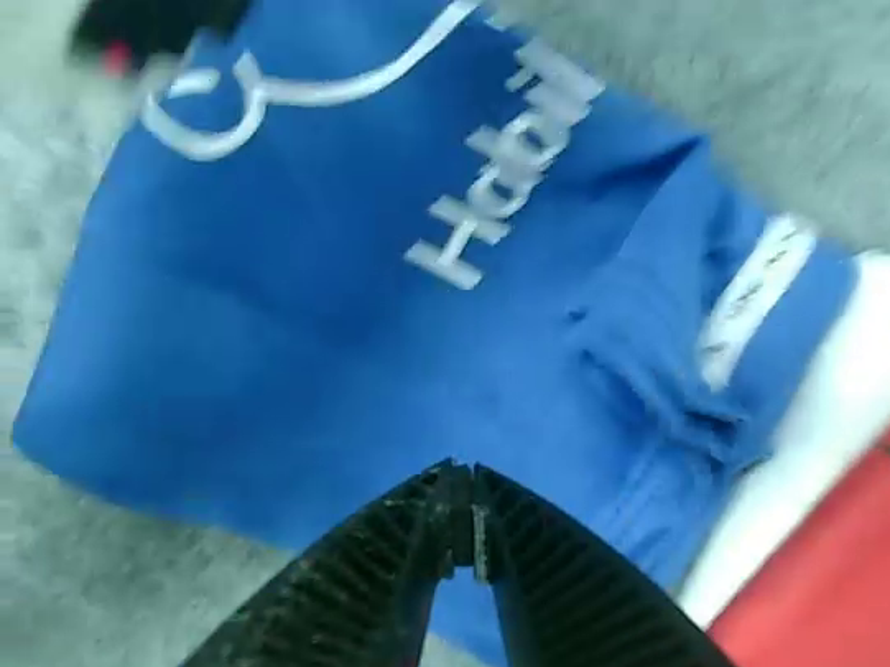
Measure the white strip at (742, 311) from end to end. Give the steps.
True size ≈ 4.6 cm
Edge pixels: (702, 373), (800, 223)
Size in the image = √((800 − 702)² + (373 − 223)²) = 179 px
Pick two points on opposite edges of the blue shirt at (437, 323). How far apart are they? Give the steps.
True size ≈ 18.2 cm
Edge pixels: (113, 161), (738, 474)
Size in the image = √((738 − 113)² + (474 − 161)²) = 699 px
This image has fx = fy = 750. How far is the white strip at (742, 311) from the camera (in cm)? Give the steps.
Depth = focal length × true size / size in the image = 750 × 4.6 / 179 = 19.3 cm
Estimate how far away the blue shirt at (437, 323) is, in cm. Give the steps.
Depth = focal length × true size / size in the image = 750 × 18.2 / 699 = 19.5 cm
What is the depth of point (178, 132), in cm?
18.5
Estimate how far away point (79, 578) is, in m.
0.230
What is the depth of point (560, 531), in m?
0.117
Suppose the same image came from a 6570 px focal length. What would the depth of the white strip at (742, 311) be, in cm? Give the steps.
Depth = focal length × true size / size in the image = 6570 × 4.6 / 179 = 168.8 cm
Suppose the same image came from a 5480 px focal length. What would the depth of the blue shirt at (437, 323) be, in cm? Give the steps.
Depth = focal length × true size / size in the image = 5480 × 18.2 / 699 = 142.7 cm
